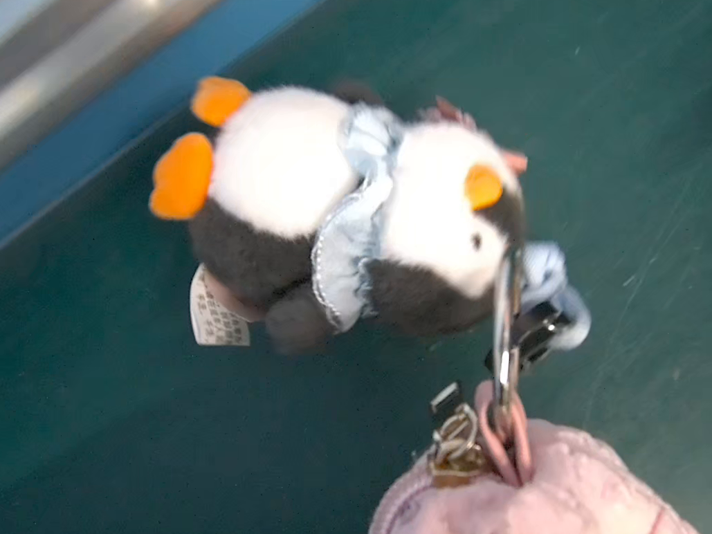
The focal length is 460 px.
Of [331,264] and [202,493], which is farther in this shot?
[202,493]

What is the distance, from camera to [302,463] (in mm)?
181

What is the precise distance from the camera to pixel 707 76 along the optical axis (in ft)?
0.58

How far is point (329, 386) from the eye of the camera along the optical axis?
186mm

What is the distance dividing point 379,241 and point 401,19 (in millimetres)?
130

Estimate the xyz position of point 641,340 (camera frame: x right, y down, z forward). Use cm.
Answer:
(10.7, 2.6, 16.1)

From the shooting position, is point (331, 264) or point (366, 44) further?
point (366, 44)

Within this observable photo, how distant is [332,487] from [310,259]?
0.09 metres

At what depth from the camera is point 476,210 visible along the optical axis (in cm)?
13.2

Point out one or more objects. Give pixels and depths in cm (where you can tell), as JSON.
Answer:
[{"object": "metal clip", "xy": [504, 328]}, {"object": "plush penguin decoration", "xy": [340, 205], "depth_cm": 13.8}]

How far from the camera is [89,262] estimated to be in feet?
0.76

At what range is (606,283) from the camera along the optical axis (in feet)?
0.55

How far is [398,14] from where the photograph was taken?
21.9 centimetres

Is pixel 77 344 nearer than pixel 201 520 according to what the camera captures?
No

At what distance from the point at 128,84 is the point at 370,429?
170mm

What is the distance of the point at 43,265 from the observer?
0.24 metres

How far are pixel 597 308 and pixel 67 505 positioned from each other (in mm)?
232

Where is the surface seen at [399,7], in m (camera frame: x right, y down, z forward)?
(0.021, -0.108, 0.220)
